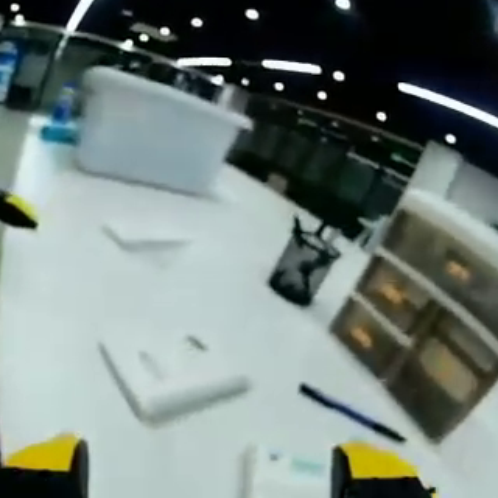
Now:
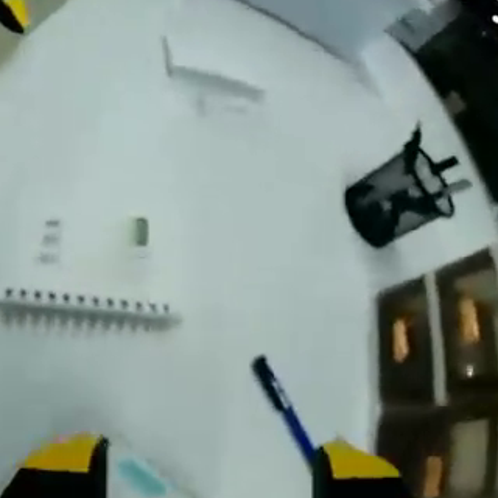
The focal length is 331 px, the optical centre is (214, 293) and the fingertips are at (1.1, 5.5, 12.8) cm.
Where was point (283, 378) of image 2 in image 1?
[320, 391]
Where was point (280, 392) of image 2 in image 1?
[326, 396]
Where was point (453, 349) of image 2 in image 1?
[393, 314]
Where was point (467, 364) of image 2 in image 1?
[407, 314]
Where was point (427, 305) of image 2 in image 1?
[362, 307]
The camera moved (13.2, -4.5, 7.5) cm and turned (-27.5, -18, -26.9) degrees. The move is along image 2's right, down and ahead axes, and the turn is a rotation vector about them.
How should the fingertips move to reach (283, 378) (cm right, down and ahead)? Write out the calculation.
Same point in image 1: (320, 391)
Lens distortion: small
Without the rotation = (320, 391) rotated by (27.5, 18, 26.9) degrees = (412, 302)
Shift in x = 412 - 283 = 129 px
Pixels from centre = 412 - 214 = 198 px
Depth = (focal length * move right - pixels from centre * move ahead) / shift = (331 * 13.2 - 198 * 7.5) / 129 = (4369.2 - 1485) / 129 = 2884.2 / 129 = 22.4 cm
Right of the camera: about 4.9 cm
Down from the camera: about 6.0 cm
From the fingertips = (right, down, depth) - fingertips = (4.9, 6.0, 22.4) - (1.1, 5.5, 12.8) = (3.8, 0.5, 9.6) cm
Between the fingers? no
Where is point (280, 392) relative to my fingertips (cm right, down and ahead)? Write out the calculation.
Same point in image 1: (326, 396)
Lens distortion: noticeable, but triangulation still works here
Without the rotation = (326, 396) rotated by (27.5, 18, 26.9) degrees = (415, 309)
Shift in x = 415 - 280 = 135 px
Pixels from centre = 415 - 214 = 201 px
Depth = (focal length * move right - pixels from centre * move ahead) / shift = (331 * 13.2 - 201 * 7.5) / 135 = (4369.2 - 1507.5) / 135 = 2861.7 / 135 = 21.2 cm
Right of the camera: about 4.5 cm
Down from the camera: about 6.7 cm
From the fingertips = (right, down, depth) - fingertips = (4.5, 6.7, 21.2) - (1.1, 5.5, 12.8) = (3.4, 1.2, 8.4) cm
Between the fingers? no
